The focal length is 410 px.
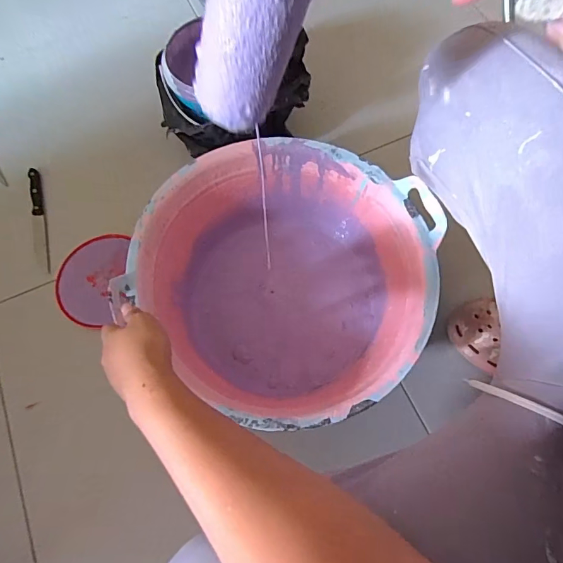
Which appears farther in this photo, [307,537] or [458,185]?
[458,185]

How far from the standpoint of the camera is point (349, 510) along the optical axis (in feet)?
0.83

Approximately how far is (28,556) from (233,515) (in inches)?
20.15

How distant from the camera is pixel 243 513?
9.62 inches

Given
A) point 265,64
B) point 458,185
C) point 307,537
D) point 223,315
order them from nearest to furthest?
point 307,537 < point 265,64 < point 458,185 < point 223,315

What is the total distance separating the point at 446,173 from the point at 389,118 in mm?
461

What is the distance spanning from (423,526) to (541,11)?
33.1 cm

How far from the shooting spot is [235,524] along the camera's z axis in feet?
0.80

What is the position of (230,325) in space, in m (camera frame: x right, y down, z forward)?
(-0.086, 0.075, 0.700)

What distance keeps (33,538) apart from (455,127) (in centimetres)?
75.0

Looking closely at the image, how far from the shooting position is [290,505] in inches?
9.60

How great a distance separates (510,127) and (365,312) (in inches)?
14.51

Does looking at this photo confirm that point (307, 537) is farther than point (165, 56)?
No

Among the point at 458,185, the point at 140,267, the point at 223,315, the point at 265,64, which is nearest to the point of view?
the point at 265,64

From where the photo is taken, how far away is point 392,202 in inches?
23.62

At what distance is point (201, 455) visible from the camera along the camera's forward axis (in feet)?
0.89

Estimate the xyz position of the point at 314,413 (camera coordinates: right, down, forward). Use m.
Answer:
(0.040, 0.161, 0.503)

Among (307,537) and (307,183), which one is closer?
(307,537)

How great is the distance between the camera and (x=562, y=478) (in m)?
0.30

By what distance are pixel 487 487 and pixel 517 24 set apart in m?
0.42

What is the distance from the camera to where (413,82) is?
0.86 m

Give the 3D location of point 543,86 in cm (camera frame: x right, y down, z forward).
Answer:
(24.0, -17.9, 37.8)

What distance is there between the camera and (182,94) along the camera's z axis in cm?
66.9
